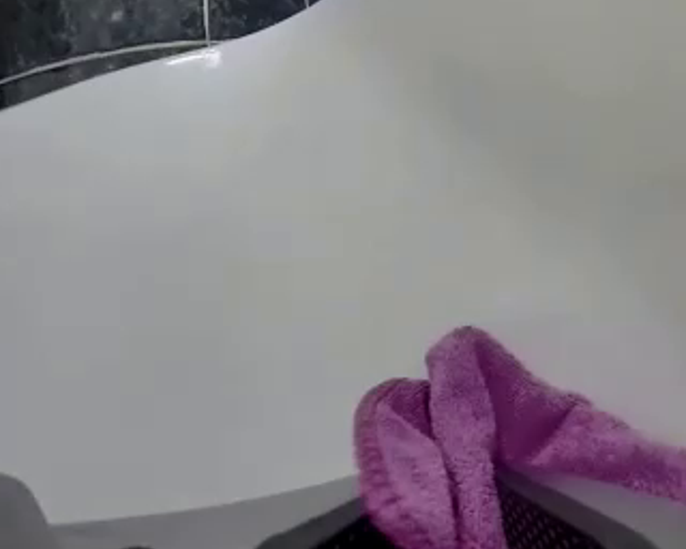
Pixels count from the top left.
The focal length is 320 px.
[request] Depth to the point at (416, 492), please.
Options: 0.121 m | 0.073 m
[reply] 0.073 m
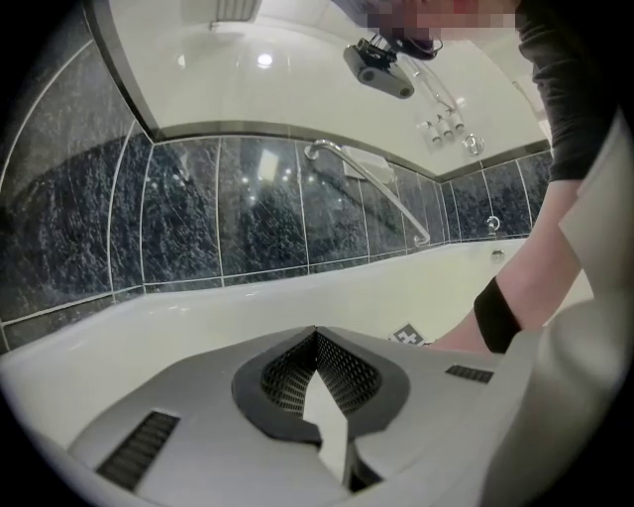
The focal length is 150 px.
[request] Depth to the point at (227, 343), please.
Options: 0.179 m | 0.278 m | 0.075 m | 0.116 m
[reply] 0.278 m
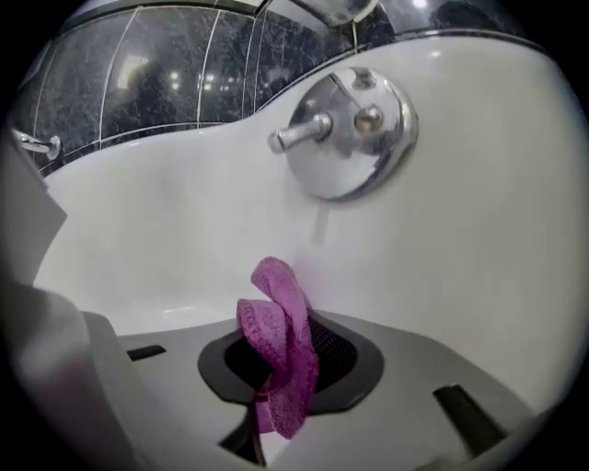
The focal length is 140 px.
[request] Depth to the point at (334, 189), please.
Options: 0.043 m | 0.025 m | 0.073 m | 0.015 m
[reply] 0.073 m
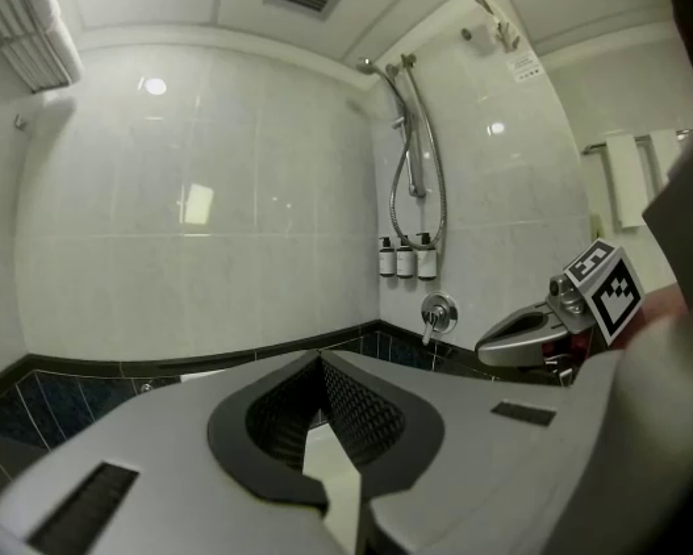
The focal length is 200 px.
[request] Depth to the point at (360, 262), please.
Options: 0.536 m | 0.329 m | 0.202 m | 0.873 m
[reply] 0.873 m
